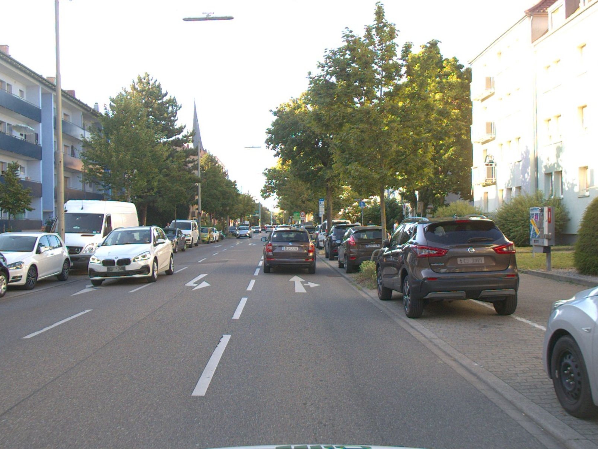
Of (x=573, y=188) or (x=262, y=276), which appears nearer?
(x=262, y=276)

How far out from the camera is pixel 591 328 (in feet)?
15.2

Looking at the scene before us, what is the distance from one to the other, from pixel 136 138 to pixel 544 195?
21.5 meters

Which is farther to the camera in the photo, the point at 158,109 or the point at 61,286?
the point at 158,109

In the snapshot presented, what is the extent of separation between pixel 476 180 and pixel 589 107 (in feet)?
43.1

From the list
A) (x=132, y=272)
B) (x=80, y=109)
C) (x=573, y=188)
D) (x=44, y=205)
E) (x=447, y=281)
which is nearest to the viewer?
(x=447, y=281)

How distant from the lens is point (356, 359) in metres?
6.91

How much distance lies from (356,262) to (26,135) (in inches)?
1341

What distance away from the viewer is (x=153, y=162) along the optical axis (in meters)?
30.2

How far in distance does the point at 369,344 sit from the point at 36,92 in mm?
45733

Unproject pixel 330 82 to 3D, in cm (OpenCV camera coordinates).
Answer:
(85, -368, 1641)

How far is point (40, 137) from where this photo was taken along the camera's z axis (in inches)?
1837

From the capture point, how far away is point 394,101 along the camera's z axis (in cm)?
1662

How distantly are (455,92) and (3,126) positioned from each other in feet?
107

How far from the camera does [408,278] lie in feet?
33.4

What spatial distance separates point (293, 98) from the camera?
3454cm

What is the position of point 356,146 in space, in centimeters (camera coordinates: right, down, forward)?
(143, -184, 1501)

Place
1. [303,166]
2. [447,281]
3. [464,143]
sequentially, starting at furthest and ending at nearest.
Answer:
[464,143] > [303,166] > [447,281]

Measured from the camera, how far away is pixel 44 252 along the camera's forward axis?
17.0 m

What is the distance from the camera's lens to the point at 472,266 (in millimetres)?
9434

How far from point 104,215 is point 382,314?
48.2ft

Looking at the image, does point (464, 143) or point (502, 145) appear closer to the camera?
point (502, 145)

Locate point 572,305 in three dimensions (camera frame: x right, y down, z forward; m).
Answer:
(2.24, 0.63, 4.97)
